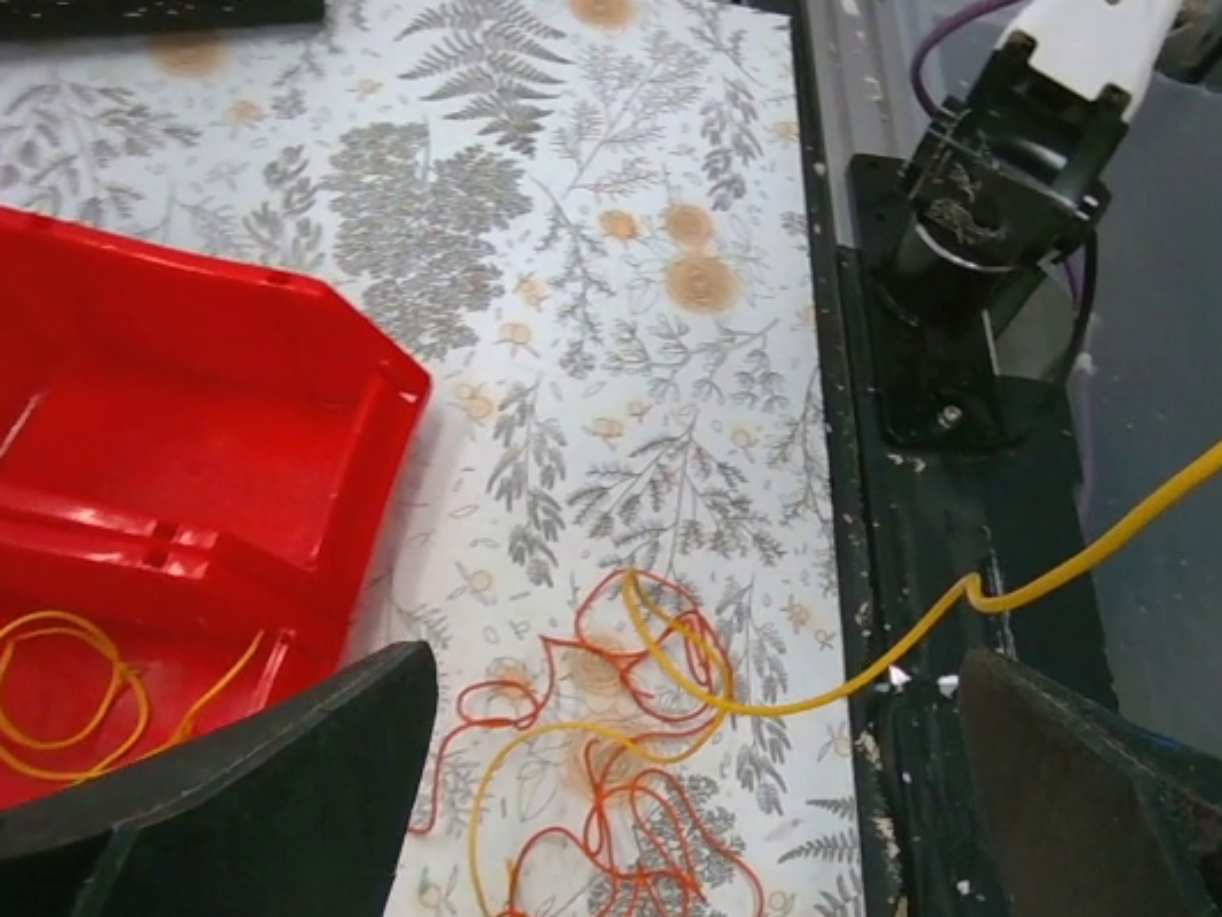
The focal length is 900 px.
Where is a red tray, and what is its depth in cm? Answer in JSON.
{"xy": [200, 419], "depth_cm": 40.1}
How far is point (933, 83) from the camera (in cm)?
59.9
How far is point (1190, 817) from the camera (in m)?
0.081
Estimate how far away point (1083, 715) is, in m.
0.109
